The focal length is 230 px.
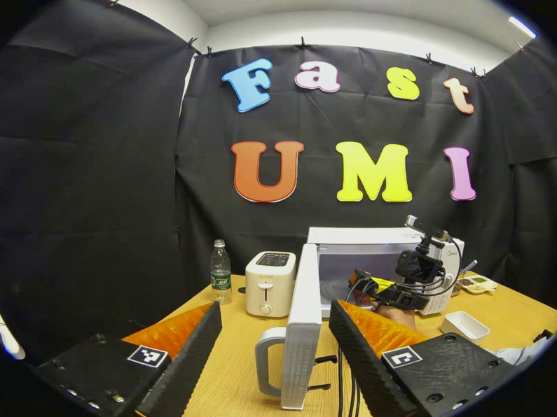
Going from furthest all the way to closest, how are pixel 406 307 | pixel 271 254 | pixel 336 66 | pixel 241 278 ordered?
pixel 336 66, pixel 241 278, pixel 271 254, pixel 406 307

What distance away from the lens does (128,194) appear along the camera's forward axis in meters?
0.72

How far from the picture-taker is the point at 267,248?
0.96 meters

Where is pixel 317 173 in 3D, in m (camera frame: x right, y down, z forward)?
(0.168, -0.175, 0.954)

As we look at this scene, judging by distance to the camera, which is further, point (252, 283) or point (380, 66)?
point (380, 66)

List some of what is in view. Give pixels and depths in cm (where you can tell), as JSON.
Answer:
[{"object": "bench", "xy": [235, 392]}, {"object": "door", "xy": [303, 325], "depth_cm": 15.7}]

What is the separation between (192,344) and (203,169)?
0.95 m

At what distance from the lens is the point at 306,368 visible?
0.16 m

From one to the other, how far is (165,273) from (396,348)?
0.98m

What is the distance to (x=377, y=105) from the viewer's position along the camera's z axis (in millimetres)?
918

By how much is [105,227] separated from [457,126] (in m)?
1.71

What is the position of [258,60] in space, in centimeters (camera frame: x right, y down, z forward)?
(-11.3, -93.2, 98.5)

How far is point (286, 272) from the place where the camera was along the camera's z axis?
0.53 metres

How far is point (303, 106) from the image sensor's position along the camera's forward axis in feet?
3.18

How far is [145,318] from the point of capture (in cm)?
72.6

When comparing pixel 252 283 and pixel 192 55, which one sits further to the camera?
pixel 192 55

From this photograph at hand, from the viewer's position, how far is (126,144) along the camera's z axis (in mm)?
692

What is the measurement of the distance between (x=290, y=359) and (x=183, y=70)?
4.298 feet
